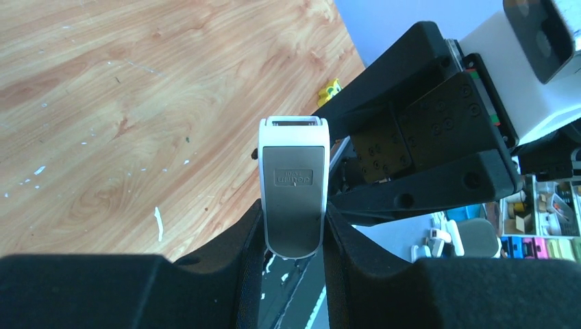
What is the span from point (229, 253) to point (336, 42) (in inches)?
23.23

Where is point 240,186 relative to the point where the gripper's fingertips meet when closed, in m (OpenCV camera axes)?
(-0.070, 0.005, 0.227)

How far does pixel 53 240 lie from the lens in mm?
235

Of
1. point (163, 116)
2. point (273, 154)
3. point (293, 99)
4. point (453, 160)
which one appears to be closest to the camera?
point (273, 154)

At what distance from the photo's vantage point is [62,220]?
24.0 cm

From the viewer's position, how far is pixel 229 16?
0.398 metres

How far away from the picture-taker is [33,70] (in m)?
0.239

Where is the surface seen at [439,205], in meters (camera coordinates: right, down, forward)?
(0.067, 0.018, 0.138)

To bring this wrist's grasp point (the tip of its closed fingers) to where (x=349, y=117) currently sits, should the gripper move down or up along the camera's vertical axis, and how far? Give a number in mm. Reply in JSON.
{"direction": "up", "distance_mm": 47}

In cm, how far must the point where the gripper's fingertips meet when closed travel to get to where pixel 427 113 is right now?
8.4

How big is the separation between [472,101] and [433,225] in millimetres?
822

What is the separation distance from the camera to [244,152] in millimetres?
388

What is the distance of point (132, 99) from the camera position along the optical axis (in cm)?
29.3

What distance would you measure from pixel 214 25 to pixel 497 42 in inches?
13.24

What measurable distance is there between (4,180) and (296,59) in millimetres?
398

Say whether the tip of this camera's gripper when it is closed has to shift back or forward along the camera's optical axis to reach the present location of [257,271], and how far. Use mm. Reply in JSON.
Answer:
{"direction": "back", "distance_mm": 47}

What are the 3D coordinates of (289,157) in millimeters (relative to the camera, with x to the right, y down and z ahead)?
(-2, -4, 112)

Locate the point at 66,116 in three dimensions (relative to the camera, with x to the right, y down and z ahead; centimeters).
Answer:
(-19.7, -4.4, 25.1)

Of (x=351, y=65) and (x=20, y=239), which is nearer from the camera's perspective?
(x=20, y=239)

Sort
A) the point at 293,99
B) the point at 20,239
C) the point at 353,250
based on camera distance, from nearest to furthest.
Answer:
the point at 353,250 → the point at 20,239 → the point at 293,99

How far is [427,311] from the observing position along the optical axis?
0.035 metres

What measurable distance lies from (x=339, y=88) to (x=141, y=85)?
346 mm

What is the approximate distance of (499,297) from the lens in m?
0.031

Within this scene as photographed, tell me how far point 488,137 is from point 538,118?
2.1 cm

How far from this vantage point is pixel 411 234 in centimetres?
74.8

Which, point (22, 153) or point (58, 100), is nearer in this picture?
point (22, 153)
